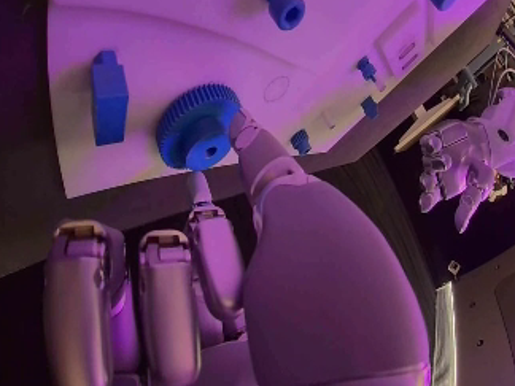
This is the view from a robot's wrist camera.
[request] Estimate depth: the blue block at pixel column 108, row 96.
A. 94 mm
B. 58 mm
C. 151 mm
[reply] B. 58 mm
